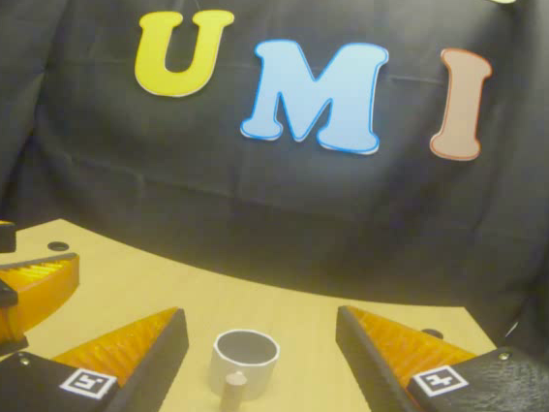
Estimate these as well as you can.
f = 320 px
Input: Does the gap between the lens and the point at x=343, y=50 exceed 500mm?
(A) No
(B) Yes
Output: (B)
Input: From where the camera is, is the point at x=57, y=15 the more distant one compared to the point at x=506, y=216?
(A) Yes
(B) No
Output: (A)
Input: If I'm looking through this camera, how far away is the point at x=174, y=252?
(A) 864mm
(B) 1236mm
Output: (A)
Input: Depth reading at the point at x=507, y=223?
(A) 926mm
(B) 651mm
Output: (B)
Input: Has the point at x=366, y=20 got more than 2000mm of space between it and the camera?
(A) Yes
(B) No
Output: (B)
